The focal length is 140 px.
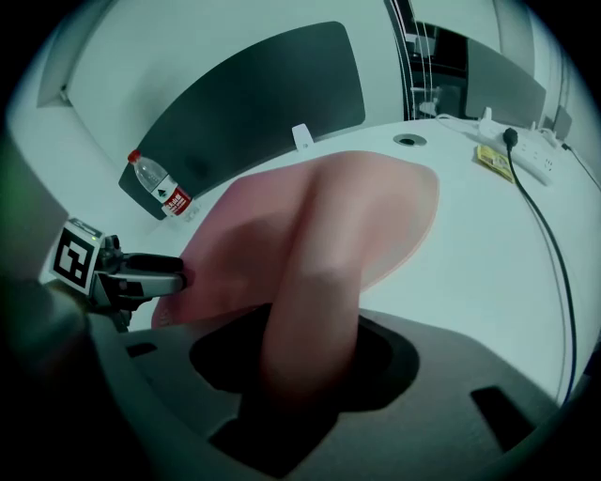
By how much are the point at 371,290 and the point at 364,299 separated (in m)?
0.011

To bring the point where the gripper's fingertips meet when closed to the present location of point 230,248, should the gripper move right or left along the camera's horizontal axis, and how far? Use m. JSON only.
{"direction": "left", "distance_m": 0.083}

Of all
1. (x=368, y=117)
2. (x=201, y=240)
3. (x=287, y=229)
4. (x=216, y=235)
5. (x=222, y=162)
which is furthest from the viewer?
(x=368, y=117)

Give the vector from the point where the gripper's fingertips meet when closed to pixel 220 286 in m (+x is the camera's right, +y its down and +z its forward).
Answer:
(-0.091, 0.007, 0.043)

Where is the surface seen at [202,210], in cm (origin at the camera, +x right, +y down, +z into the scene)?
(-26.3, -6.5, 32.2)

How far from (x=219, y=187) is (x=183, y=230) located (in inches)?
6.28

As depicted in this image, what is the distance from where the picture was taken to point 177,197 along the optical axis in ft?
0.880

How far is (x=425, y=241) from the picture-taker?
10.7cm

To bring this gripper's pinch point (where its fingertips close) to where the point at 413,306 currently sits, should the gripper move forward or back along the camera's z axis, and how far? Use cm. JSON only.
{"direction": "back", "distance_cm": 2.2}

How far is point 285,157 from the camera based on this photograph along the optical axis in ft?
1.051

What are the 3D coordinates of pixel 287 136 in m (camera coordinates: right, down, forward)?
(-0.035, -0.235, 0.293)

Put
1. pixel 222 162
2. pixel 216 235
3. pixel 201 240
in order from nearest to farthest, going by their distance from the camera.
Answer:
pixel 216 235 → pixel 201 240 → pixel 222 162

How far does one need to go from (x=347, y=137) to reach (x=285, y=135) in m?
0.146

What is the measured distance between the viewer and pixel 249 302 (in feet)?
0.411

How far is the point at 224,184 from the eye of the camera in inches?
14.39

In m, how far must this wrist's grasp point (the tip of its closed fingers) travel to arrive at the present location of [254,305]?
0.044

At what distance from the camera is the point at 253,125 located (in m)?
0.262

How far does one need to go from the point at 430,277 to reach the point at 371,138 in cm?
29.4

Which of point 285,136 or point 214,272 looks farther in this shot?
point 285,136

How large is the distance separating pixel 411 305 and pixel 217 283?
0.662 feet

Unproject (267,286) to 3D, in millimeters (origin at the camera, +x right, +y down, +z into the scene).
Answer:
(-33, 47, 126)

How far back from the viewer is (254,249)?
150 mm

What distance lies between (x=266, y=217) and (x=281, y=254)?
0.186 ft

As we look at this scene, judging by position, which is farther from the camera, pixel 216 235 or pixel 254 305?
pixel 216 235

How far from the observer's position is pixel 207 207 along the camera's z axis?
32.3cm

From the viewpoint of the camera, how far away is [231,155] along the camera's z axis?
31.3cm
